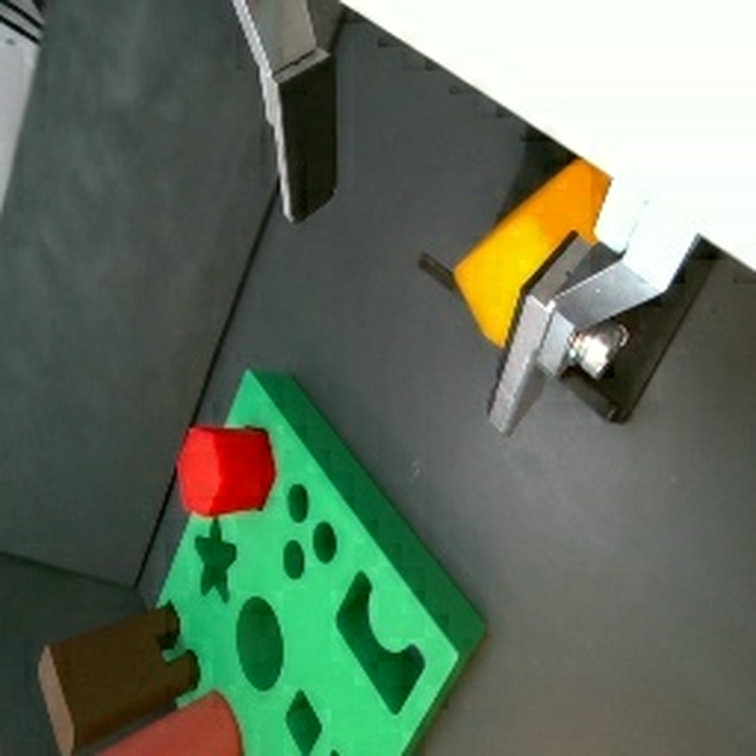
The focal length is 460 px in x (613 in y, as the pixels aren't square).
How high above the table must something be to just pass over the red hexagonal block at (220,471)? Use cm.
10.0 cm
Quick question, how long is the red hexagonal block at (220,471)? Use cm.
6.8 cm
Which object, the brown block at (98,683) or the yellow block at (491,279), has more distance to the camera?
the brown block
